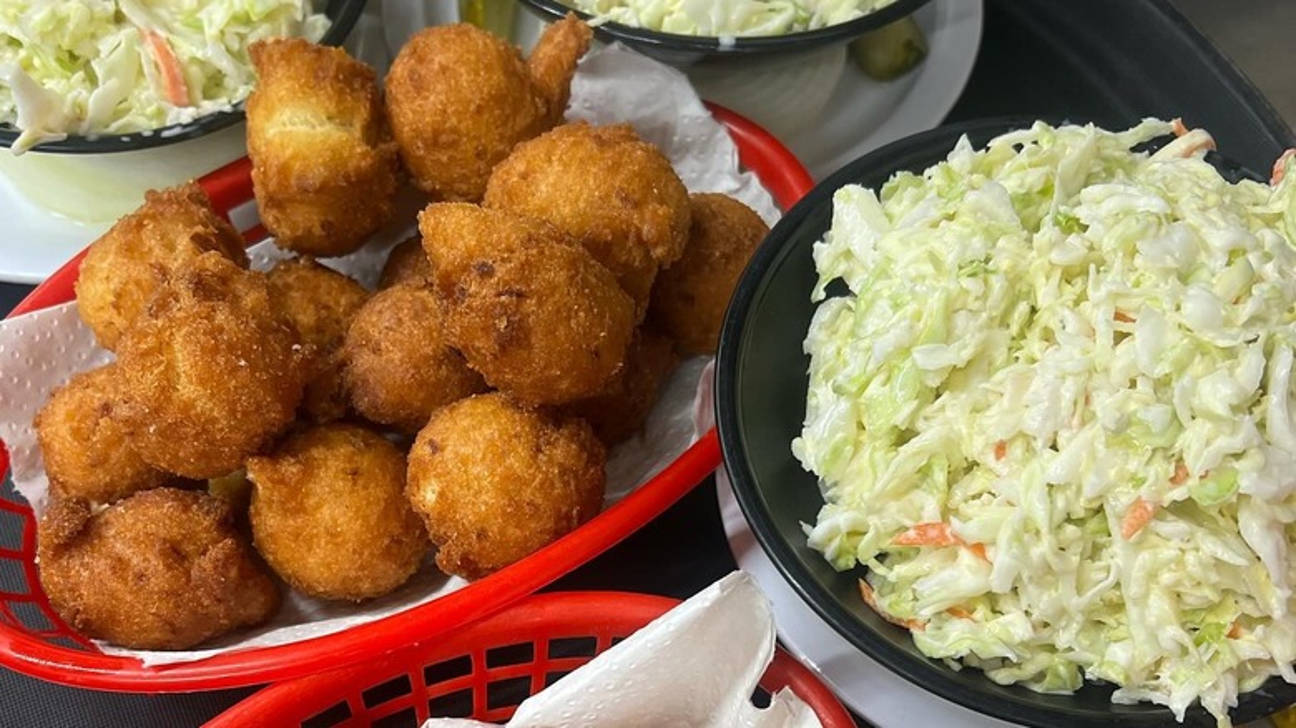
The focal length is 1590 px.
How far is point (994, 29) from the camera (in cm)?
46.2
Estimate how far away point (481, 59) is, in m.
0.38
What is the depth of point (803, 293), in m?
0.35
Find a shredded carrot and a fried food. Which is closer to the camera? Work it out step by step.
Shredded carrot: at (168, 68), depth: about 40.0 cm
Fried food: at (152, 570), depth: about 33.7 cm
Comparison: 33.7 < 40.0
Closer: fried food
